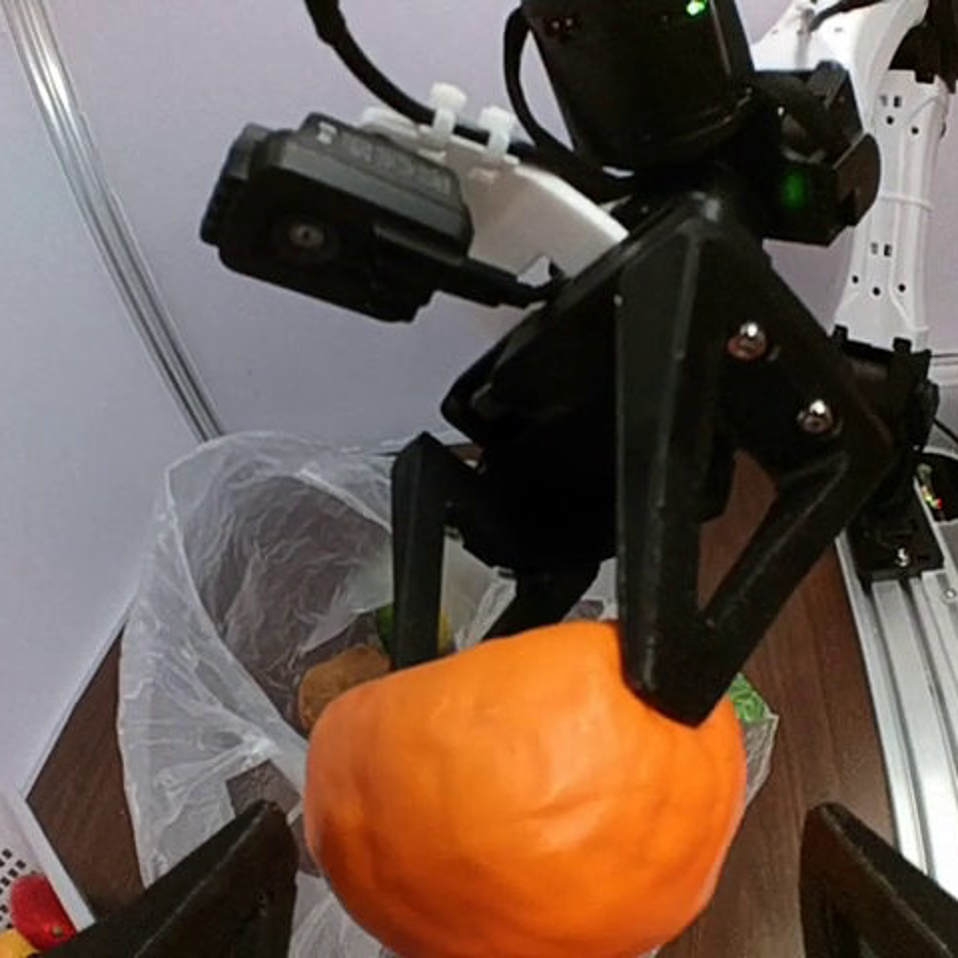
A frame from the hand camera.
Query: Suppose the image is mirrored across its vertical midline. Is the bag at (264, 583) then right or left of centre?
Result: right
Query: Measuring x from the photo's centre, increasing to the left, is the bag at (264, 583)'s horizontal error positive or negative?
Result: positive
